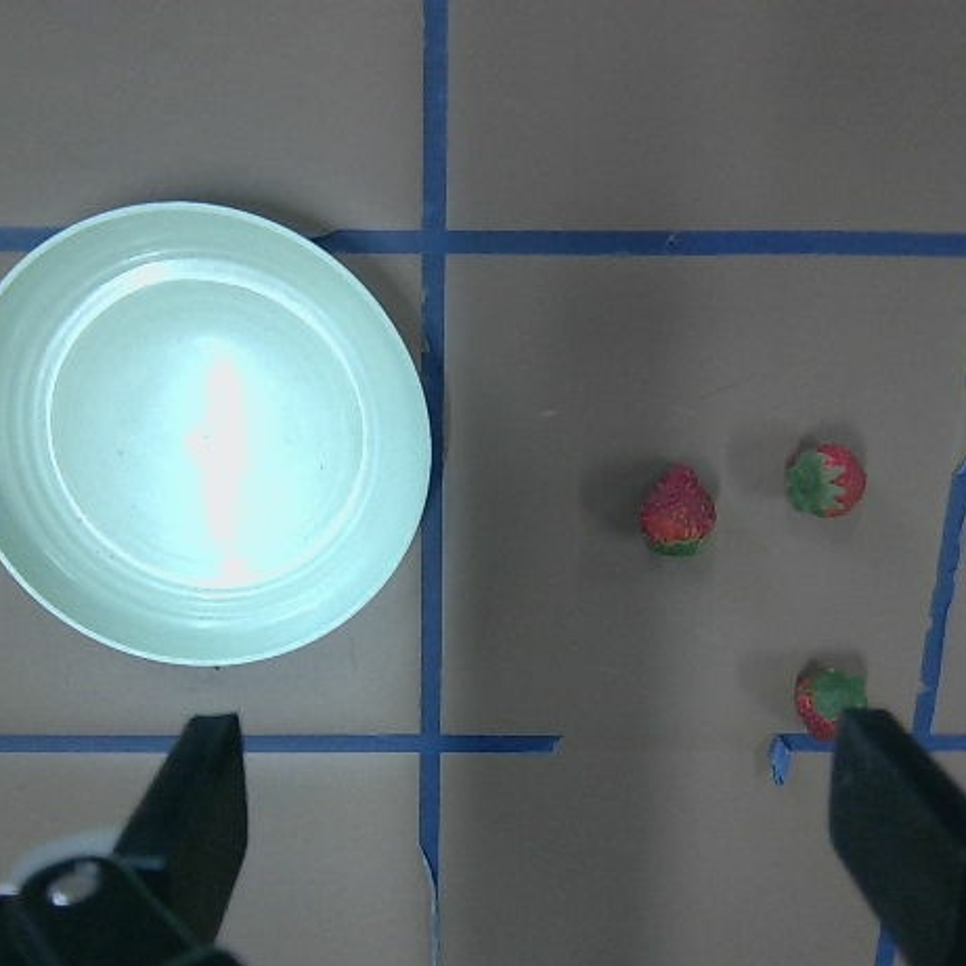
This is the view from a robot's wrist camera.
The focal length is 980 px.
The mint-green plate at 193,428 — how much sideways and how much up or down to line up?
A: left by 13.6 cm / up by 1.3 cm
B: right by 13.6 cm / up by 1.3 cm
A: left by 13.6 cm / up by 1.3 cm
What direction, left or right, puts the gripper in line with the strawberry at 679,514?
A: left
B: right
B: right
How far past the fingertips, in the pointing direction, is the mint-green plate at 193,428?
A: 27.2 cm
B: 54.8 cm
A: 27.2 cm
